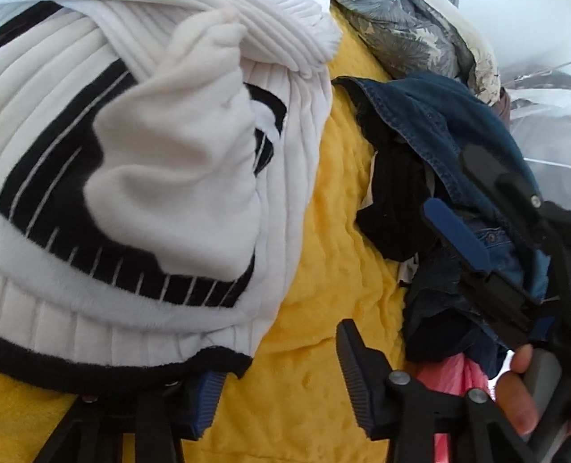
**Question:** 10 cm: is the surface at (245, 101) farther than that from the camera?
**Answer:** no

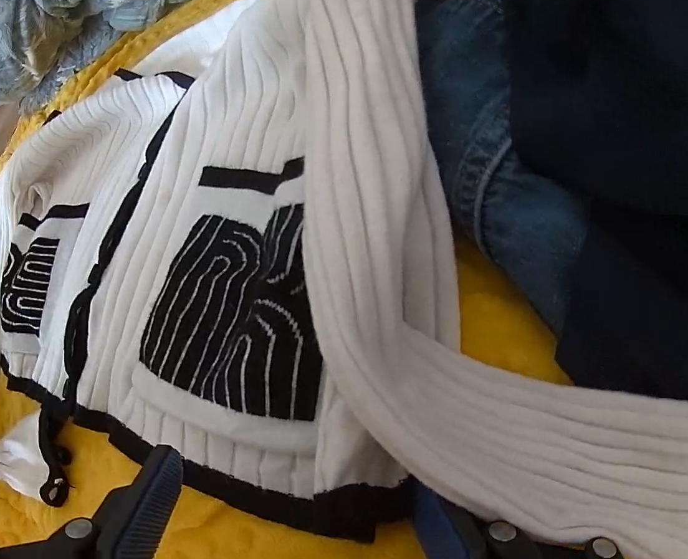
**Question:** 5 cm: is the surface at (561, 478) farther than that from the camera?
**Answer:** yes

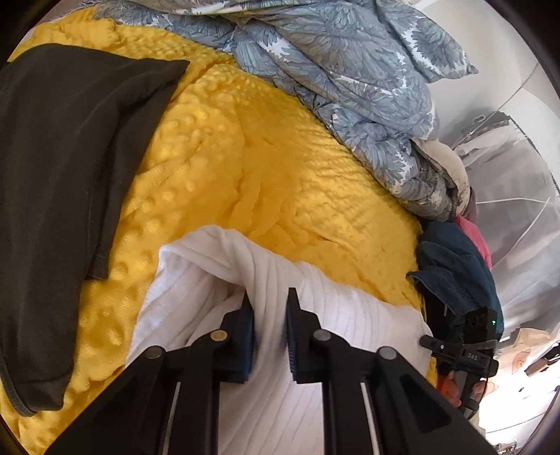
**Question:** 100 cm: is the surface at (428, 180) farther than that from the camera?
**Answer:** no

